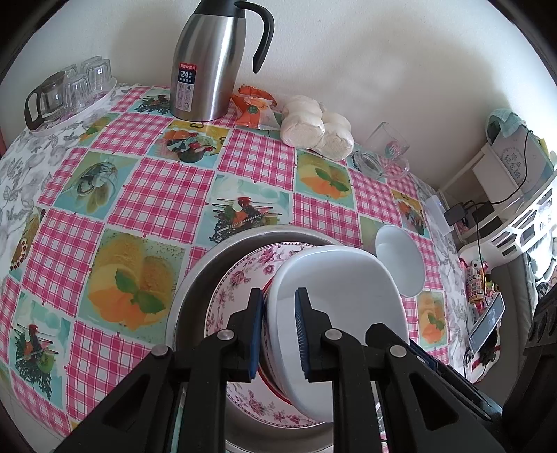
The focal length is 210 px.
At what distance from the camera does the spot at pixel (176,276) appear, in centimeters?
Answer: 21.8 cm
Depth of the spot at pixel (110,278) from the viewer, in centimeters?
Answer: 18.6 cm
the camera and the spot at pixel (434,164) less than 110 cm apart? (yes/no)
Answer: yes
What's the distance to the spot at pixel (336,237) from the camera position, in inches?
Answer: 12.7 in
